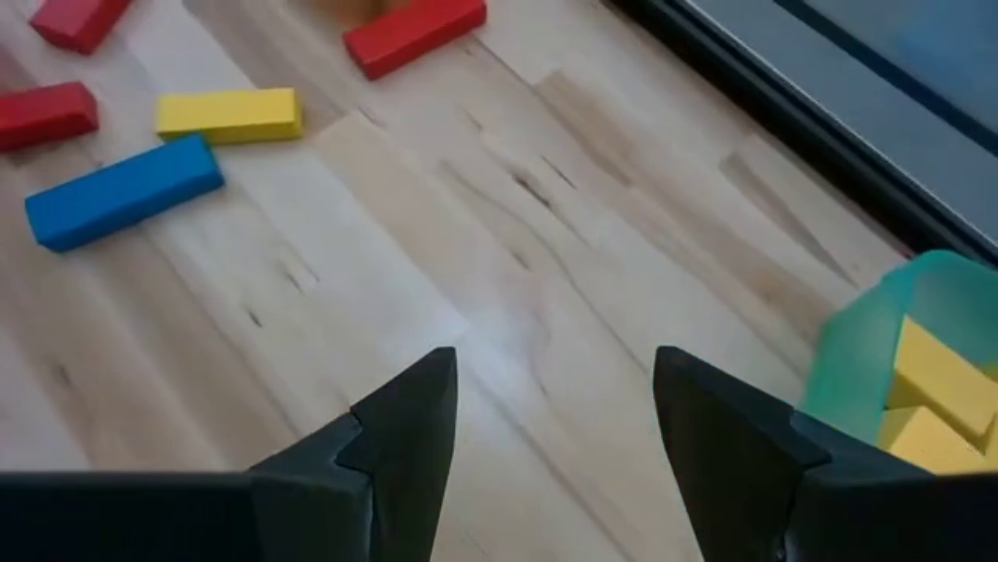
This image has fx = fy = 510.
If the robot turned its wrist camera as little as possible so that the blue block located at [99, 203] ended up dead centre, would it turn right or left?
left
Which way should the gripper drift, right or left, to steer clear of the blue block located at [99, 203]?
right
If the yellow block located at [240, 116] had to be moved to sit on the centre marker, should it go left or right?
right
